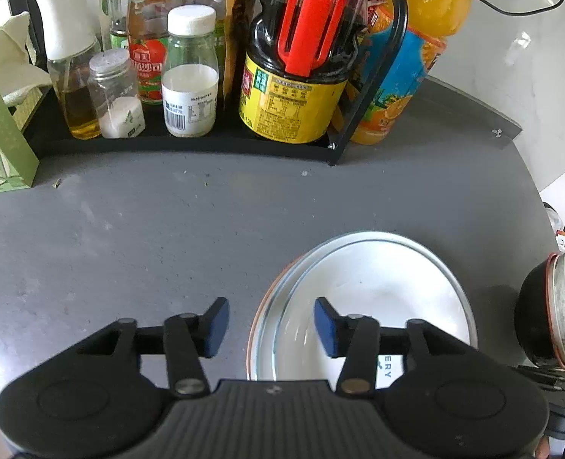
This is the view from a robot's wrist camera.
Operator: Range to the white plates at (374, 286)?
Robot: 20.3 centimeters.
